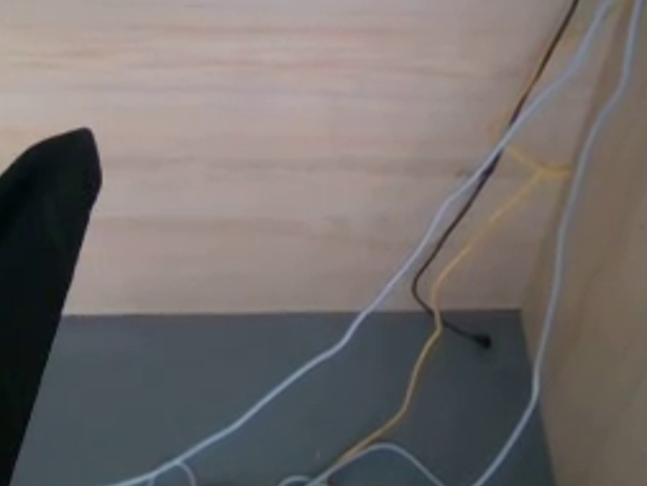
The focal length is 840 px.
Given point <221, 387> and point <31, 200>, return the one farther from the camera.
Point <221, 387> is the more distant one.
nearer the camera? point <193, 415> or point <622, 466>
I'd say point <622, 466>.
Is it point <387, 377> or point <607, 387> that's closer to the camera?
Point <607, 387> is closer to the camera.
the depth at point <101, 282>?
About 119.5 centimetres from the camera.
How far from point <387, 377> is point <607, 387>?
Just about 33.6 centimetres.
